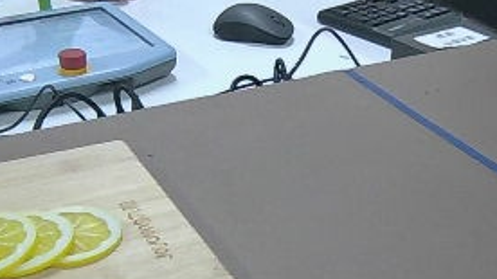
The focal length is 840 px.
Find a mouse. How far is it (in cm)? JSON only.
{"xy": [245, 22], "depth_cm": 108.9}
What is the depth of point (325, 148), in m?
0.628
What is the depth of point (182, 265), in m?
0.458
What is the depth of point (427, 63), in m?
0.788
